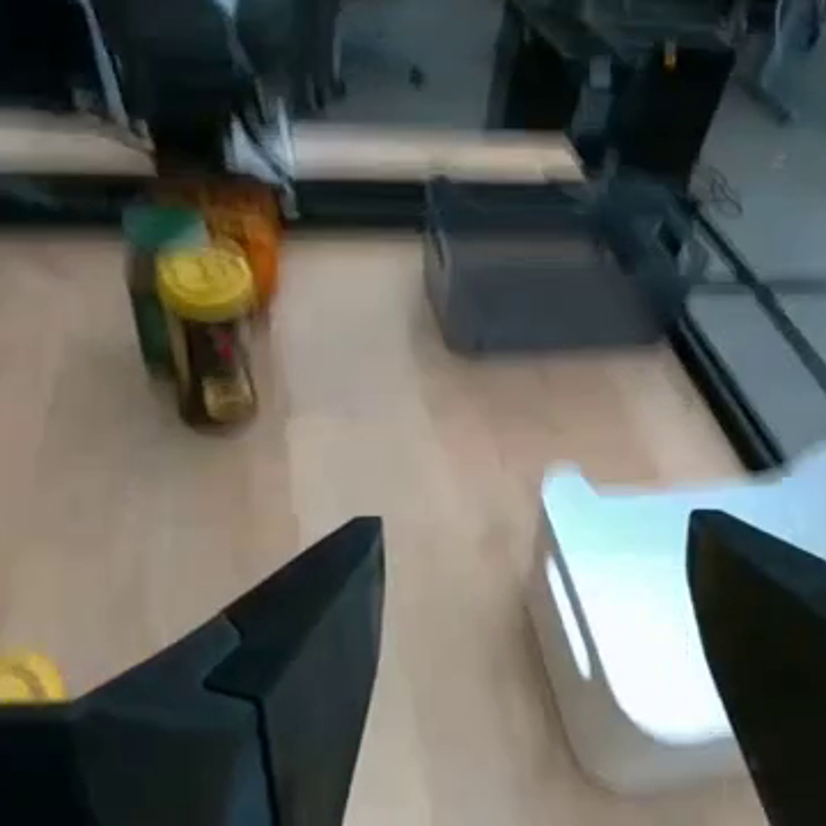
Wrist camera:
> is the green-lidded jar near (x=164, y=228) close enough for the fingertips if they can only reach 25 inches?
Yep
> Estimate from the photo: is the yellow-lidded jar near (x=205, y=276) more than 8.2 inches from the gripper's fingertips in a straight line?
Yep
